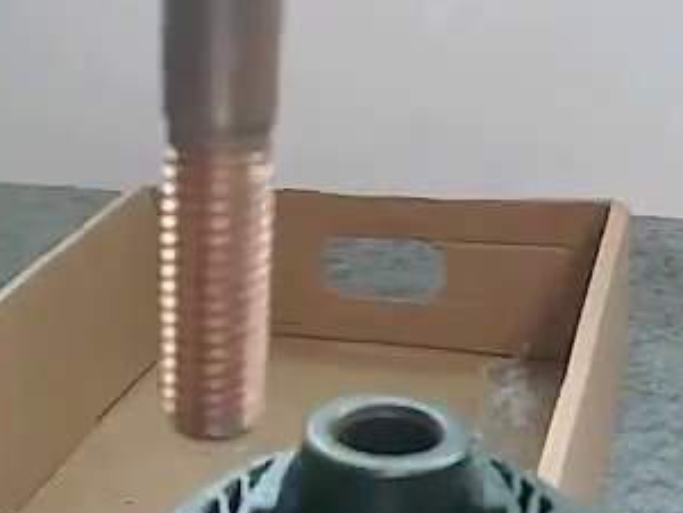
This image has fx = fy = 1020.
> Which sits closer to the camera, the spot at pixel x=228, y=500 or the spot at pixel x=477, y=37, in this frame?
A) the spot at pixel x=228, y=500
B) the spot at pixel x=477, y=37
A) the spot at pixel x=228, y=500
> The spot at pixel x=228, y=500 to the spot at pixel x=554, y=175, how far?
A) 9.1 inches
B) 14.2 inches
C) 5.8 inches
B) 14.2 inches
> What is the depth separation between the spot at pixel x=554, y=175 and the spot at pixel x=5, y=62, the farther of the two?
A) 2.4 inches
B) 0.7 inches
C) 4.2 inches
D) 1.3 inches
C) 4.2 inches
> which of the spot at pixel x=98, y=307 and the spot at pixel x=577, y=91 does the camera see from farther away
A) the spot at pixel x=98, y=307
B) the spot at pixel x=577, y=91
B) the spot at pixel x=577, y=91
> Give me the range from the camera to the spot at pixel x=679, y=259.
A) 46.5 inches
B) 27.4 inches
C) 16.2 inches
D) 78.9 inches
C) 16.2 inches
